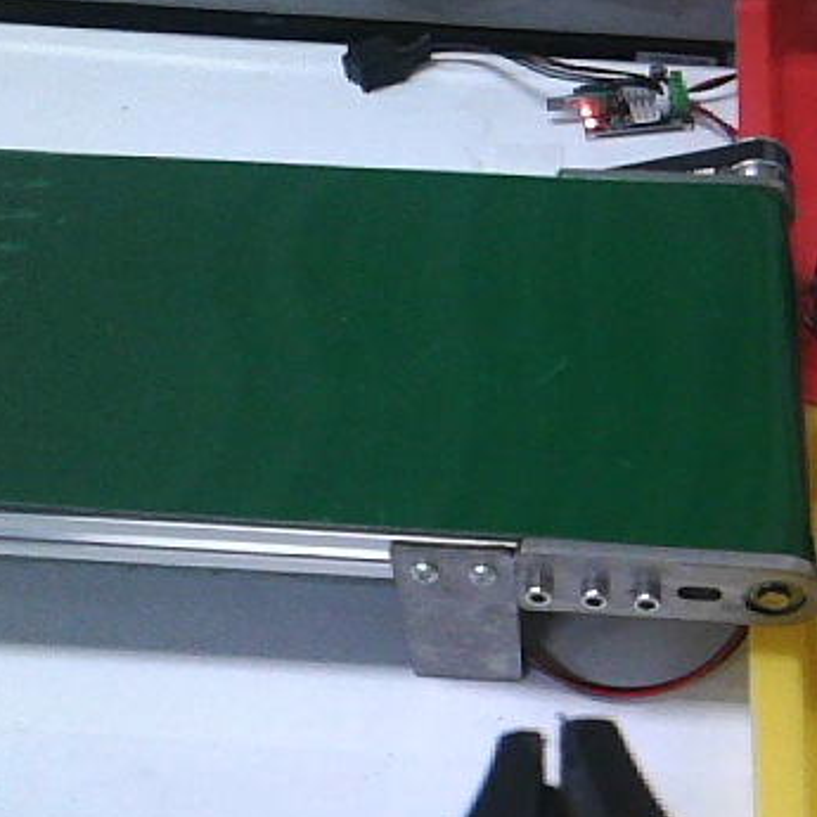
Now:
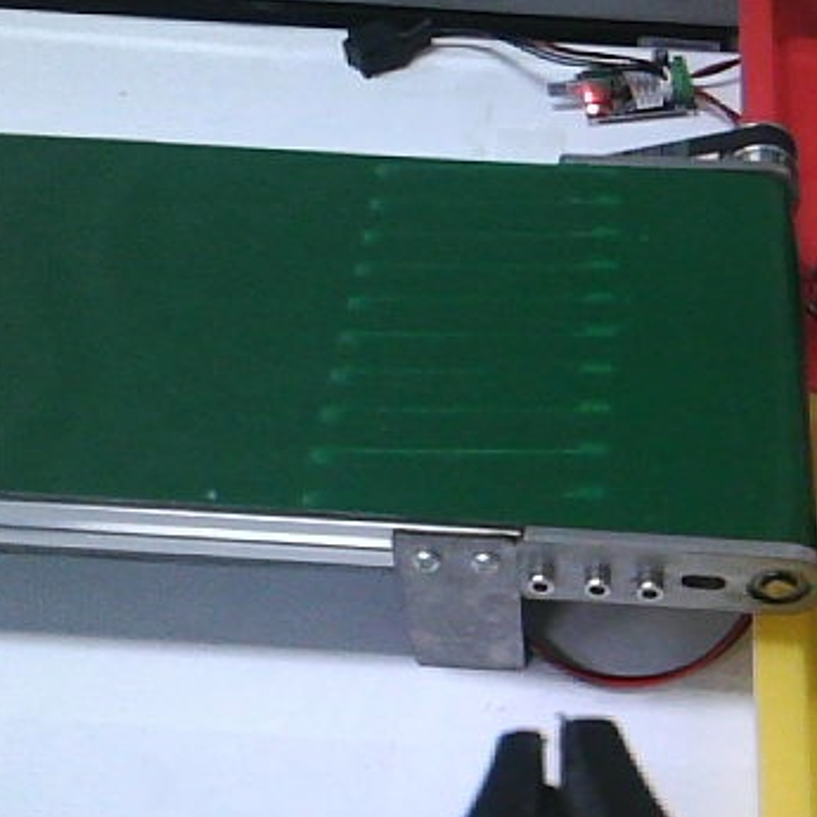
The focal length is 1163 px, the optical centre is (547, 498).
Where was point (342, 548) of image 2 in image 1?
[341, 559]
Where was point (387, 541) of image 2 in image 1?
[385, 552]
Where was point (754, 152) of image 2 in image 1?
[750, 167]
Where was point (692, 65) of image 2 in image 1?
[689, 80]
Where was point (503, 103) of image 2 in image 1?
[501, 117]
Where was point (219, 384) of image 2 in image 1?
[218, 397]
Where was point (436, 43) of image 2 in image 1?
[435, 58]
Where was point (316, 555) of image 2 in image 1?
[314, 566]
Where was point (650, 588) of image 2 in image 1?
[646, 599]
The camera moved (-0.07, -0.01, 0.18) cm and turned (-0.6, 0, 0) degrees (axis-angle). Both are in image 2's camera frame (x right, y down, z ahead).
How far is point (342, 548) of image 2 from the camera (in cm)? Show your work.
Match in image 1: (341, 559)
Lens distortion: small
Corrected for the turn = (341, 559) rotated by (0.6, 0, 0) degrees = (341, 547)
Shift in x = 341 - 342 = -1 px, too small to triangulate
Estimated depth ≈ 31.0 cm
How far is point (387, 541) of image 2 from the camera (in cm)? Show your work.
Match in image 1: (385, 552)
Lens distortion: small
Corrected for the turn = (385, 552) rotated by (0.6, 0, 0) degrees = (385, 540)
Shift in x = 385 - 387 = -2 px, too small to triangulate
Estimated depth ≈ 30.7 cm
